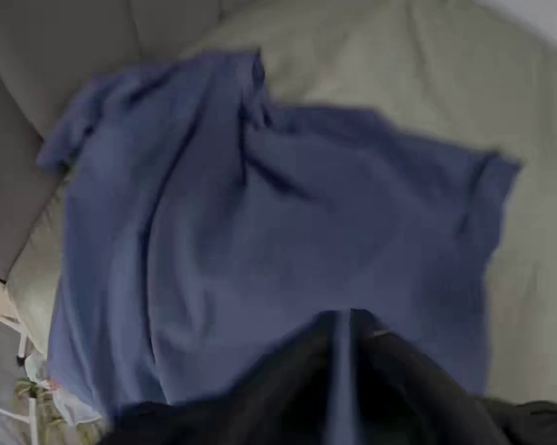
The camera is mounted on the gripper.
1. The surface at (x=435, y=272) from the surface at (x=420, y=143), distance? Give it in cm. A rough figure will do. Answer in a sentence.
A string stretched from the surface at (x=435, y=272) to the surface at (x=420, y=143) would measure 13 centimeters.
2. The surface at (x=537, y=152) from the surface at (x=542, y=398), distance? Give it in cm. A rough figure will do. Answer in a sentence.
A string stretched from the surface at (x=537, y=152) to the surface at (x=542, y=398) would measure 30 centimeters.
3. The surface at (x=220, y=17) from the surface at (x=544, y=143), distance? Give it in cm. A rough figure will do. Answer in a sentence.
A string stretched from the surface at (x=220, y=17) to the surface at (x=544, y=143) would measure 53 centimeters.
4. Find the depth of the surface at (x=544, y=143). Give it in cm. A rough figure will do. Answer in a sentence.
The depth of the surface at (x=544, y=143) is 25 centimeters.
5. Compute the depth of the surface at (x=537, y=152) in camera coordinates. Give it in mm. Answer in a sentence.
From the viewpoint of this photo, the surface at (x=537, y=152) is 241 millimeters away.
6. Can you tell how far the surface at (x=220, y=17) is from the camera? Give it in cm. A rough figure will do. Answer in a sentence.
The distance from the camera to the surface at (x=220, y=17) is 37 centimeters.
